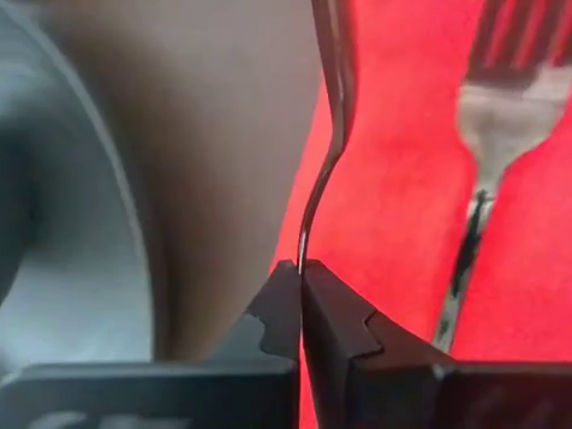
Prompt: Need the farther of the fork @ x=482, y=189 and the surface at x=42, y=220 from the camera. Reply in plain English.
Response: Farther: the surface at x=42, y=220

